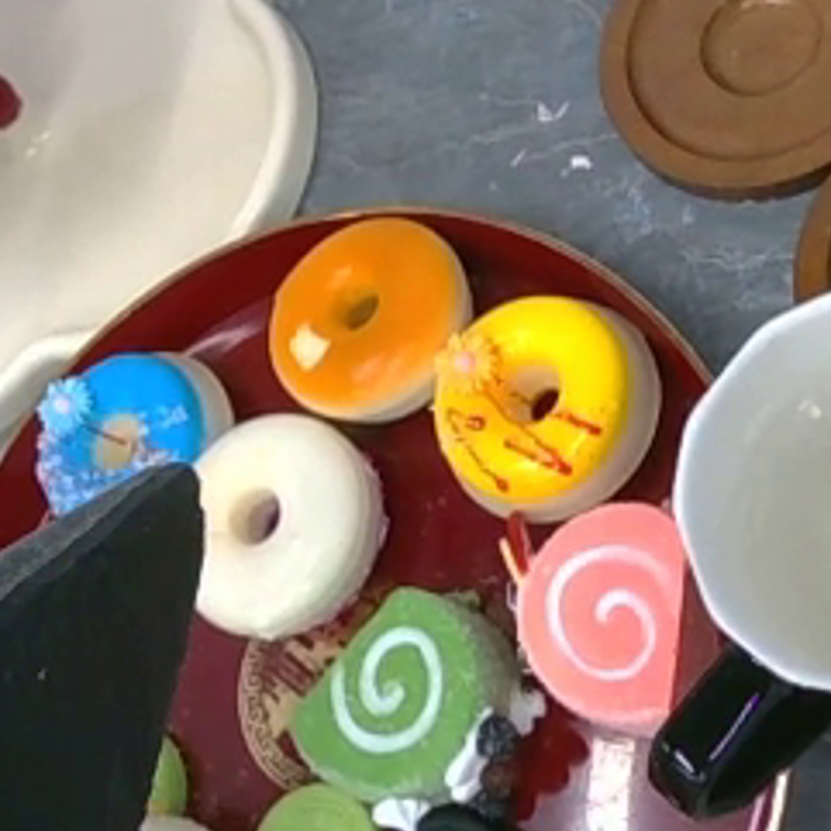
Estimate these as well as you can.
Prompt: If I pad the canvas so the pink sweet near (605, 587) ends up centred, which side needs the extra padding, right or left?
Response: right

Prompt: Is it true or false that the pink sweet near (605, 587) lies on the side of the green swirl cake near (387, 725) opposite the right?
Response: false

